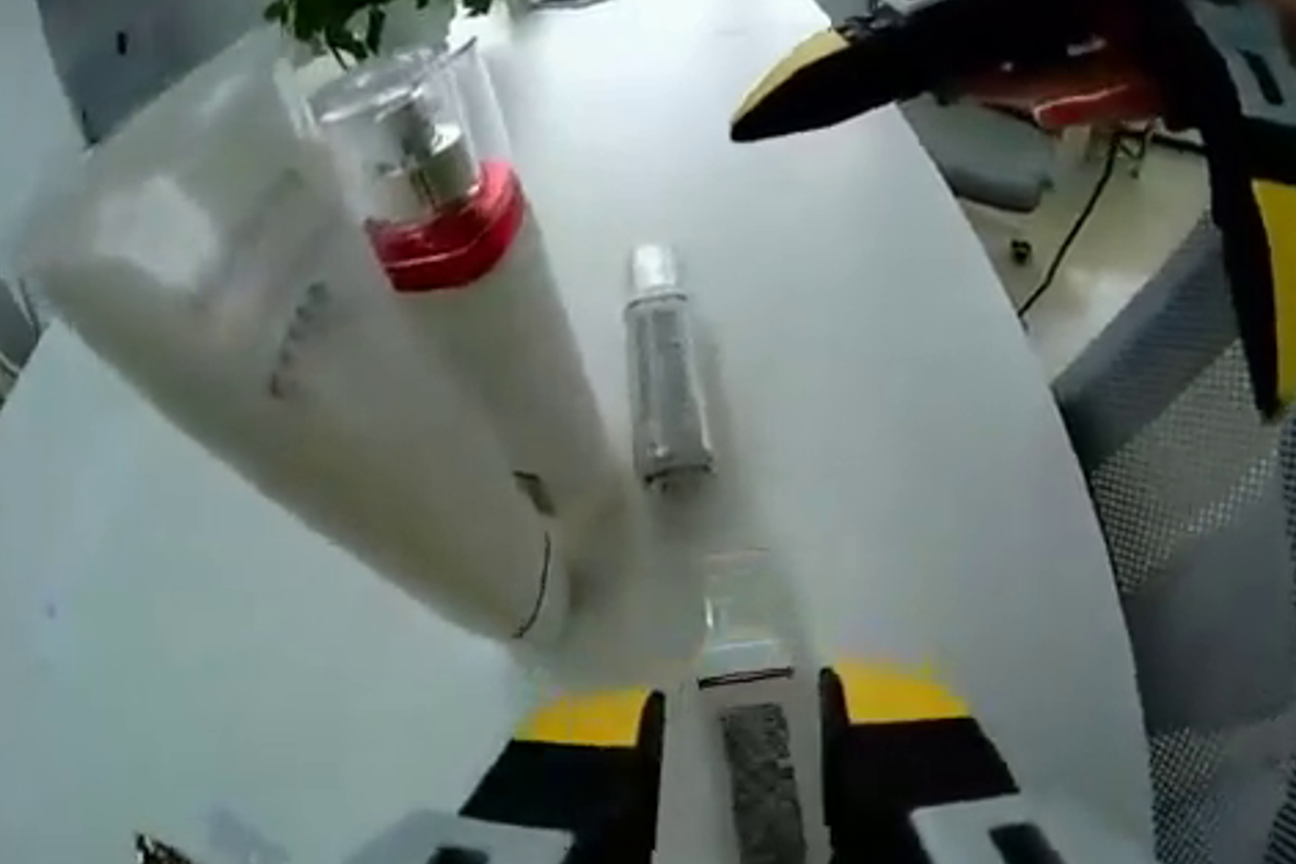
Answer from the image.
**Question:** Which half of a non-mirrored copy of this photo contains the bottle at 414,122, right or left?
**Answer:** left

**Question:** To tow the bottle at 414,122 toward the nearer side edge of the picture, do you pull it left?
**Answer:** yes

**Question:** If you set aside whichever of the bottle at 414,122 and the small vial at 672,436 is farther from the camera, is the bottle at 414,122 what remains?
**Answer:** yes

